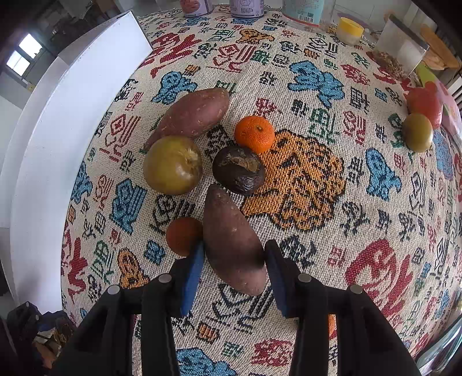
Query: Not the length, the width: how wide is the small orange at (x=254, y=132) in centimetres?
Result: 3.3
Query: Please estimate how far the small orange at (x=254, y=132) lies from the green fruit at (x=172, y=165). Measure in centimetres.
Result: 6.7
